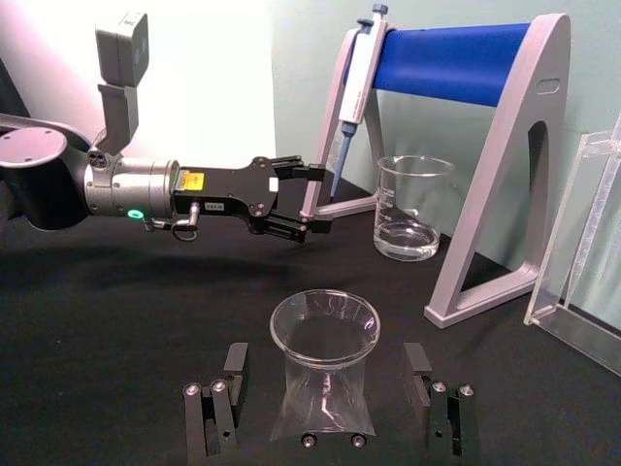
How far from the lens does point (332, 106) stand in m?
0.53

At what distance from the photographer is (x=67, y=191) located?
0.33m

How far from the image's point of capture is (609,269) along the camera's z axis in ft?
1.21

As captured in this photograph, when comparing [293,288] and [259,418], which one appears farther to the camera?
[293,288]

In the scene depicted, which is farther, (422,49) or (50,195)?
(422,49)

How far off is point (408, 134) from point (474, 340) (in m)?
0.35

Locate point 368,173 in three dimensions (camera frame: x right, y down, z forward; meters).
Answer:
(0.112, -0.112, 0.714)

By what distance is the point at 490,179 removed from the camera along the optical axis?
0.33m

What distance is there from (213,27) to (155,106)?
0.23m

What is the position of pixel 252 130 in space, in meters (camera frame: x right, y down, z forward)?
(-0.151, -0.279, 1.037)

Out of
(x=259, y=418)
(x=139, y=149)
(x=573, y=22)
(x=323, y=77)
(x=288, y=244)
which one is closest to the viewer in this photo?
(x=259, y=418)

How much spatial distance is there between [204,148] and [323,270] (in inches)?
26.40

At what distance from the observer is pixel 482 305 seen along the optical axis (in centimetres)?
38.9

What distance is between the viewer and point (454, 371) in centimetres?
32.4

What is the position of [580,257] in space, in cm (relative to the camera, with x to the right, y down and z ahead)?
(24.7, 2.2, 34.4)

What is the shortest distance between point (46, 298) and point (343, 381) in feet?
1.35

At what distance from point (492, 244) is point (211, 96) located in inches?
29.83

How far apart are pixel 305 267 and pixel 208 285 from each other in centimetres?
11.8

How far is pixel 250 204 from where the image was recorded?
1.143 feet

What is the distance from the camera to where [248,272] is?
18.27 inches

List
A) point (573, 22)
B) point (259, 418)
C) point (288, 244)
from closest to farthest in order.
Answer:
point (259, 418) → point (573, 22) → point (288, 244)

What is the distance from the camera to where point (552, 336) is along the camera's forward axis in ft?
1.19
